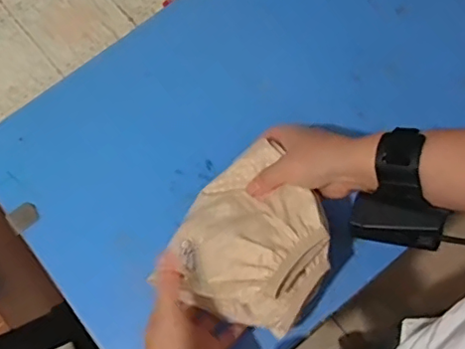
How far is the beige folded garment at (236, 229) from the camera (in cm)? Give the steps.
Opposite edges: (282, 149), (187, 302)
Actual size: about 16.4 cm
Size in the image = sqrt((282 - 187)^2 + (302 - 149)^2) = 180 px
Focal length: about 560 px
Distance = focal length * actual size / size in the image = 560 * 16.4 / 180 = 51.0 cm
